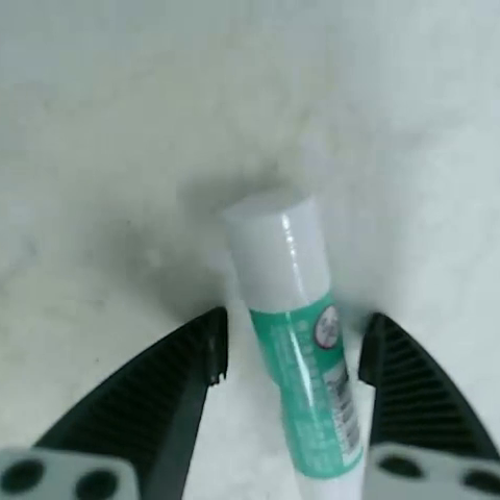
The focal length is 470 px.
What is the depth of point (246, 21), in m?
0.105
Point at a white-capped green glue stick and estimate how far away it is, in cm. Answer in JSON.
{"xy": [286, 282], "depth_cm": 10.5}
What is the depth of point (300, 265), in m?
0.105
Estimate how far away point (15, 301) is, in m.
0.127
